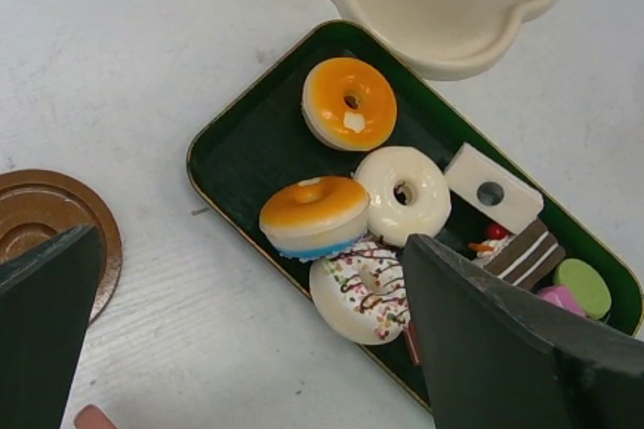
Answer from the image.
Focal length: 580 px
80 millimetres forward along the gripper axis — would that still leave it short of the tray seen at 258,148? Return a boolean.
True
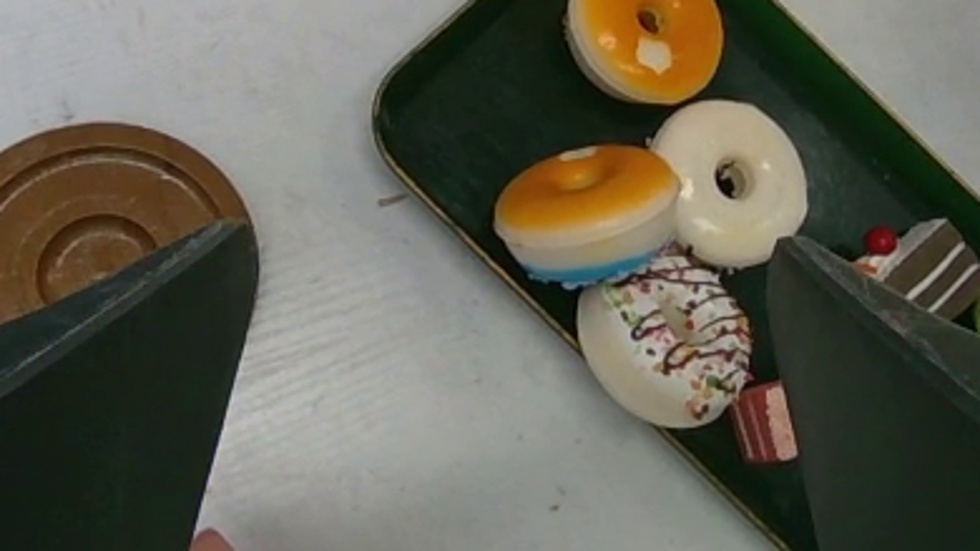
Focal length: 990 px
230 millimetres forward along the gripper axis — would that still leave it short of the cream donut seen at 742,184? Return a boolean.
False
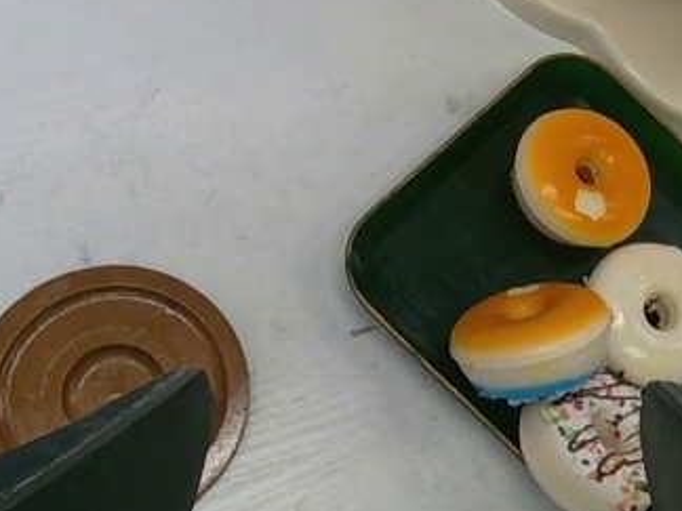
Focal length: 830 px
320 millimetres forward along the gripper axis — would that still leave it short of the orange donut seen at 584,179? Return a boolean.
False
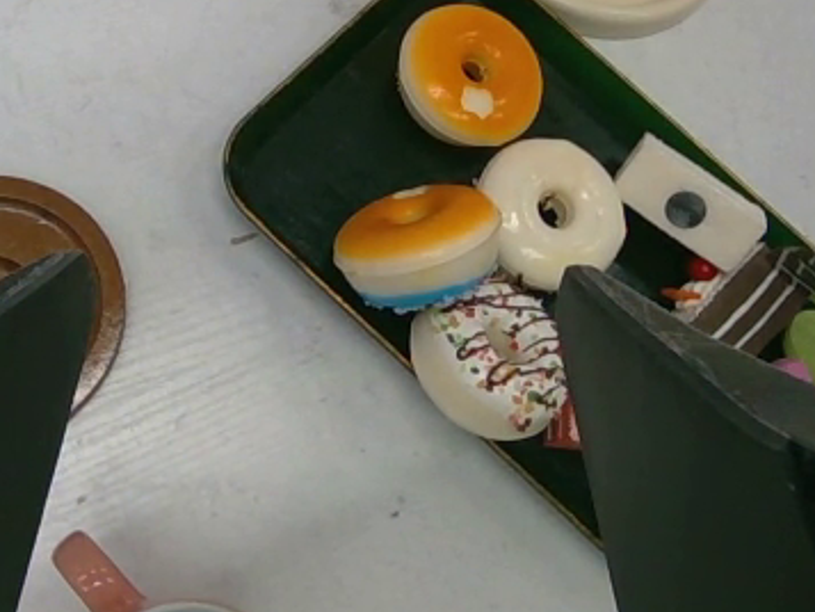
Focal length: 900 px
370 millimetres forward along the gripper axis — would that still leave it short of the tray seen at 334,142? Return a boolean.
False
